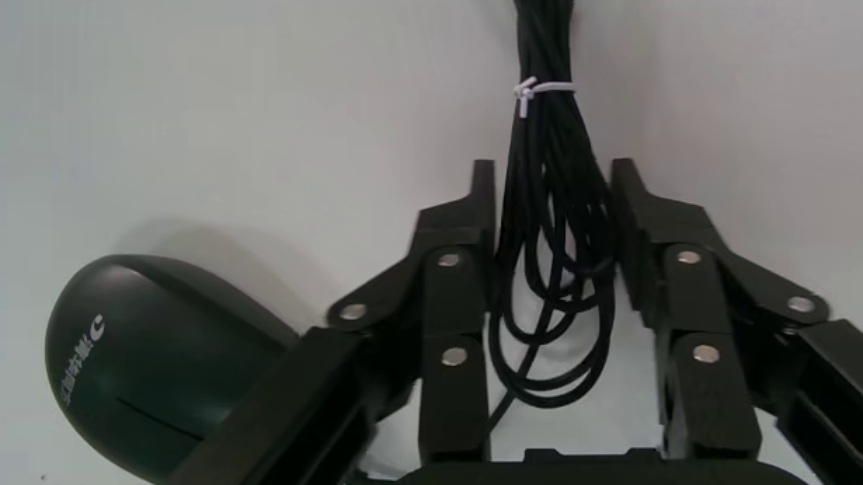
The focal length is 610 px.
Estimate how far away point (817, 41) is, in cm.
16.6
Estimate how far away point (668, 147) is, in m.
0.178
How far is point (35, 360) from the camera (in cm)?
25.1
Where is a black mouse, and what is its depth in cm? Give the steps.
Pixel: (163, 342)
Opposite edges: (75, 428), (214, 276)
Size in pixels = √((214 - 75)² + (428 - 276)²) = 206 px
Real size ≈ 6.9 cm
Depth = focal length · real size / size in pixels = 610 · 6.9 / 206 = 20.4 cm
